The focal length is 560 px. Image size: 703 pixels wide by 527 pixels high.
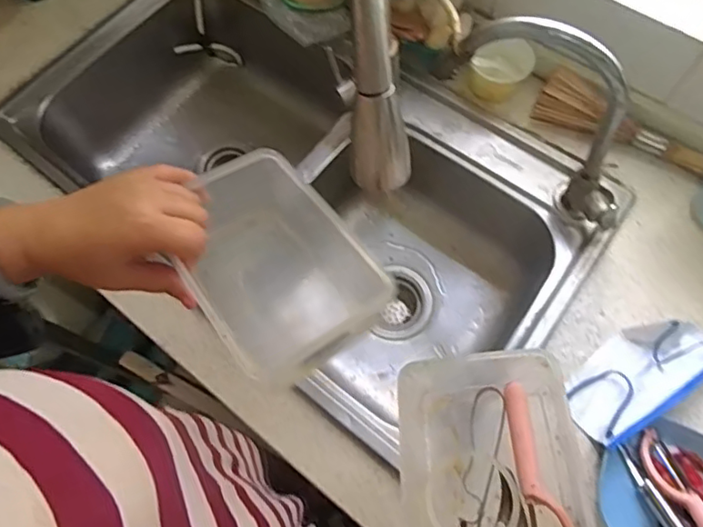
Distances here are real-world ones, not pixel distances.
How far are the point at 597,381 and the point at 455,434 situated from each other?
0.234 meters

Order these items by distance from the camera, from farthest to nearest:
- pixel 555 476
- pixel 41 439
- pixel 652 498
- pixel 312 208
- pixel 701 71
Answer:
pixel 312 208 → pixel 701 71 → pixel 652 498 → pixel 555 476 → pixel 41 439

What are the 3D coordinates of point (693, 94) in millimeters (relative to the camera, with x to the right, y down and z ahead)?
(412, -207, 663)

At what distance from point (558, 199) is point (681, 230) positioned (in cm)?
14.7

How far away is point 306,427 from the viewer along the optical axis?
2.062 ft

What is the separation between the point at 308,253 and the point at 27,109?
1.528 ft

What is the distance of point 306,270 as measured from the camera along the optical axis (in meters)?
0.843

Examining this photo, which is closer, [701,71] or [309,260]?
[701,71]

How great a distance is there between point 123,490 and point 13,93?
732 millimetres

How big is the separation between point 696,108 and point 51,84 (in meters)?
0.887

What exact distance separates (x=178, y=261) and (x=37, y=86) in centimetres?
59.1

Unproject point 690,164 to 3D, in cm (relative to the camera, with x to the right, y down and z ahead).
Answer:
(42.3, -12.9, 69.7)

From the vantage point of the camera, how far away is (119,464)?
31.3cm

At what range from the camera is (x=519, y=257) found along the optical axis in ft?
2.660

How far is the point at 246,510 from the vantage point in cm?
42.5

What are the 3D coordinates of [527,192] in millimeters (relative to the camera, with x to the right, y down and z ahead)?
(225, -97, 720)

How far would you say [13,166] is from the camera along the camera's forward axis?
2.562 ft

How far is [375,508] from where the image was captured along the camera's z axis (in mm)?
598

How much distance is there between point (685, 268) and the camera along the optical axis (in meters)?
0.676

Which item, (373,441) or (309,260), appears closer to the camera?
(373,441)

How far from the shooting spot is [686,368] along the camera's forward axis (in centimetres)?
60.1

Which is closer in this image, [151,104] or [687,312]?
[687,312]

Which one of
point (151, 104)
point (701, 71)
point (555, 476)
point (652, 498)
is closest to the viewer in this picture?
point (555, 476)
